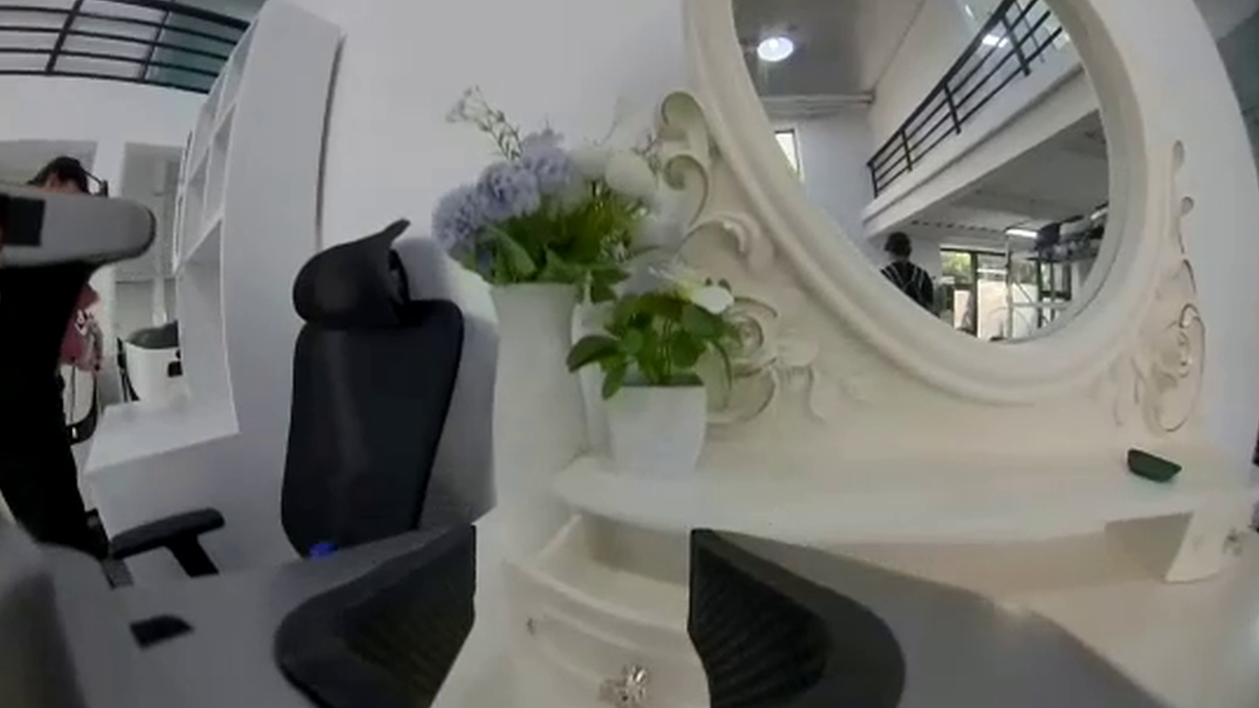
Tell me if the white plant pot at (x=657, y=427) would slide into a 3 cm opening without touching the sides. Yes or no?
No
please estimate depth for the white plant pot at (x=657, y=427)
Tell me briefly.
Close to 22.8 cm.
